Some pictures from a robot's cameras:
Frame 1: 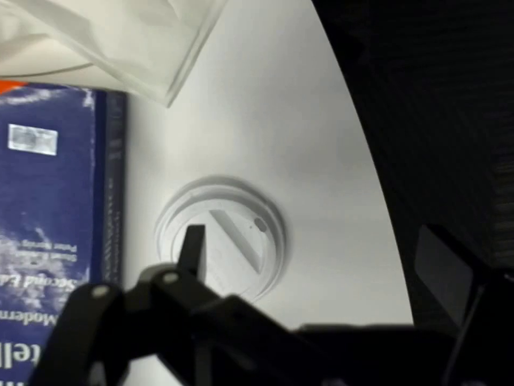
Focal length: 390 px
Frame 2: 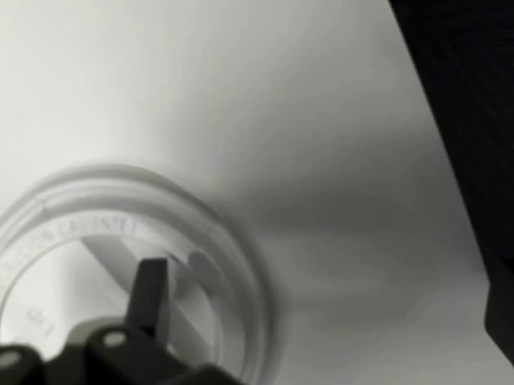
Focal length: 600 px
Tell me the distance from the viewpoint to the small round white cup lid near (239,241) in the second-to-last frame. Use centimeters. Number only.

25.5

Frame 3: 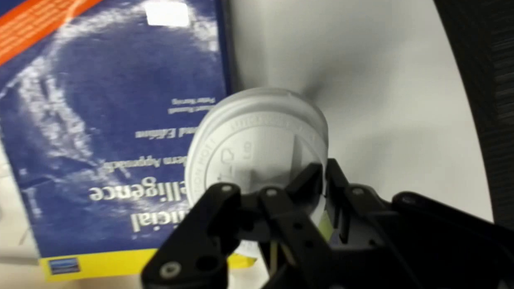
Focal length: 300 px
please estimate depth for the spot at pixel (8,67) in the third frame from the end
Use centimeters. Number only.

22.9

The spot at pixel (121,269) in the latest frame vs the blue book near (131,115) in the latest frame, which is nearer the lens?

blue book near (131,115) in the latest frame

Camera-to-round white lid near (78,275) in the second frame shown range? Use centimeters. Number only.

16.6

